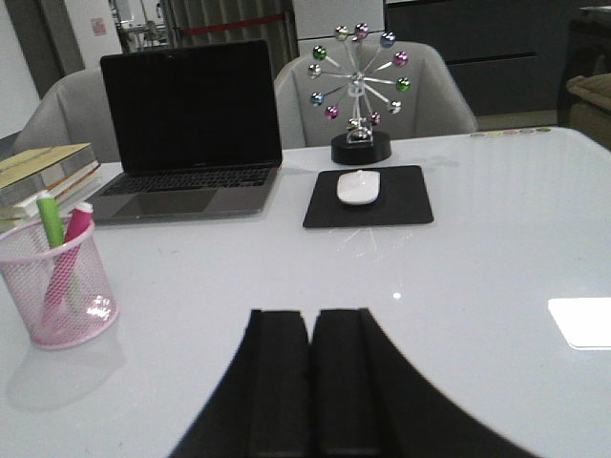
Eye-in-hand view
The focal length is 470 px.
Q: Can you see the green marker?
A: Yes.
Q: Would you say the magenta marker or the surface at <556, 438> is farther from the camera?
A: magenta marker
